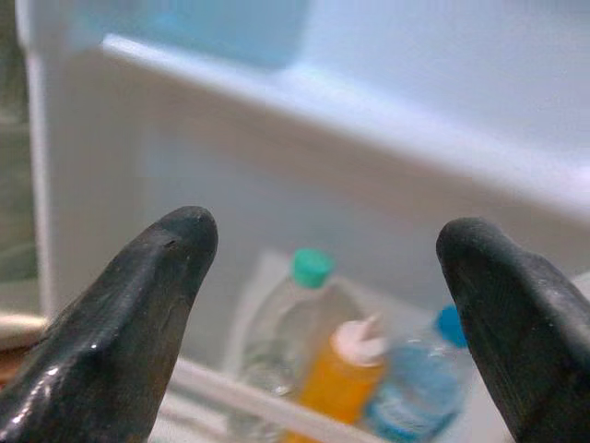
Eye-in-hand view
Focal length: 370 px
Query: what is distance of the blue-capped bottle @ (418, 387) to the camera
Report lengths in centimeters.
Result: 27.2 centimeters
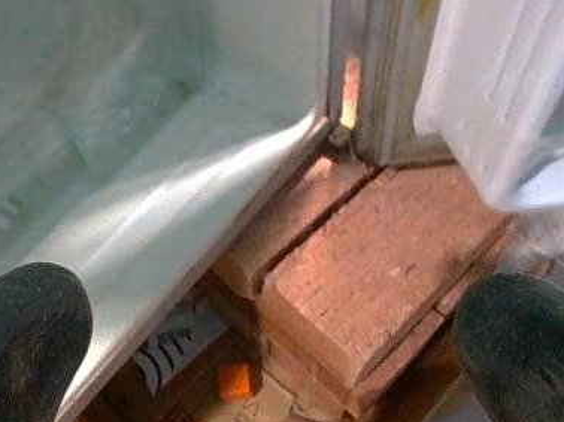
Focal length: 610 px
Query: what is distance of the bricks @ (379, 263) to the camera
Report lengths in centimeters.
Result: 45.5 centimeters
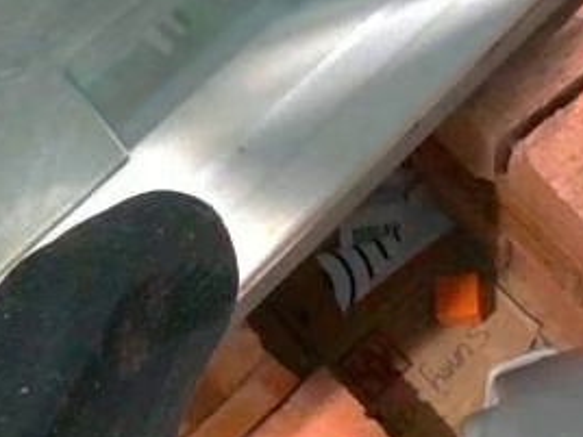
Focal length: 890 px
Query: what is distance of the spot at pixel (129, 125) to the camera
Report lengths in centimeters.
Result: 43.6 centimeters
